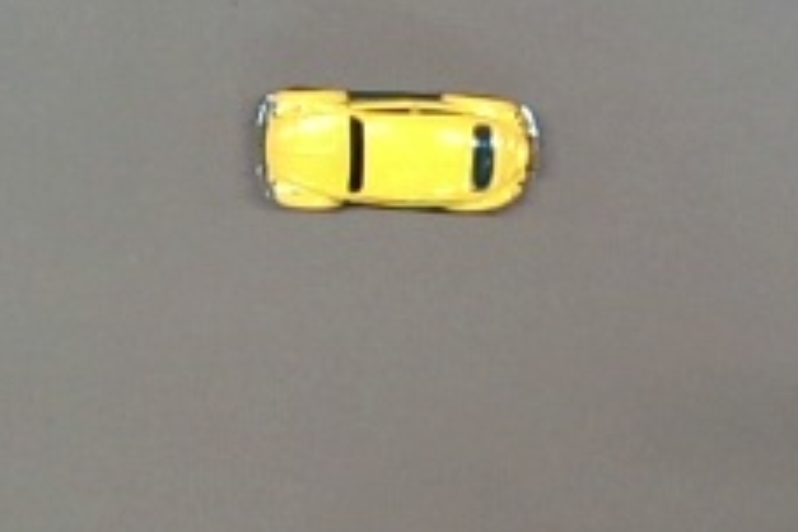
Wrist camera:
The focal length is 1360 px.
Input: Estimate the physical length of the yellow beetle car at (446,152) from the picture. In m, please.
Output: 0.110 meters, roughly.
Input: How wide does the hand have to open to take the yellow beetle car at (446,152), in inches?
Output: Around 1.8 inches, I'd say.
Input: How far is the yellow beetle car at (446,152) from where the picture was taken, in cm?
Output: Somewhere near 53.6 centimeters.
